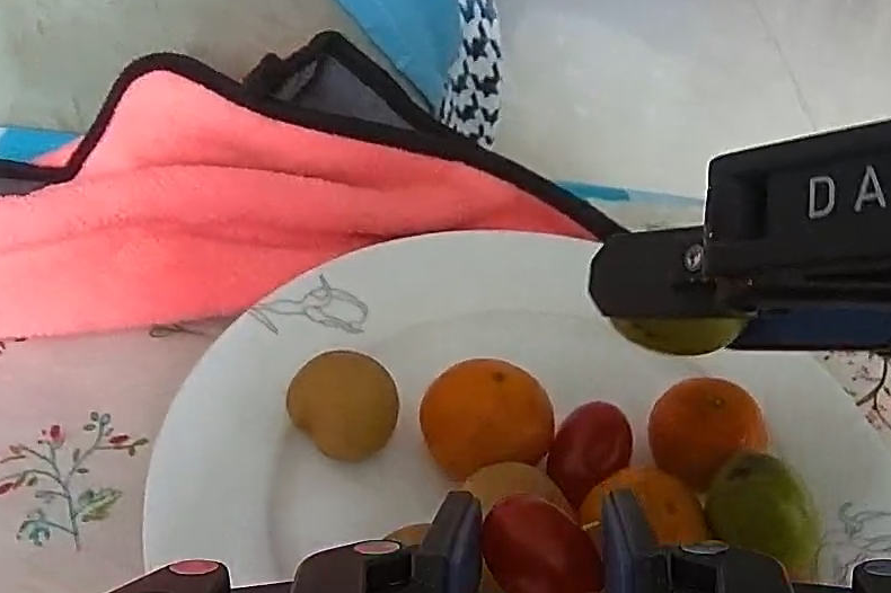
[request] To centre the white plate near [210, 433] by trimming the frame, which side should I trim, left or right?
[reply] right
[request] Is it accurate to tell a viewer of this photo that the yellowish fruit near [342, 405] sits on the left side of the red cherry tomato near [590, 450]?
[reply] yes
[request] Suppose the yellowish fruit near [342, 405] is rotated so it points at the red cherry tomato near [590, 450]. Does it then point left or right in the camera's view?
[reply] right
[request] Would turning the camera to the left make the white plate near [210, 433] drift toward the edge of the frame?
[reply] no
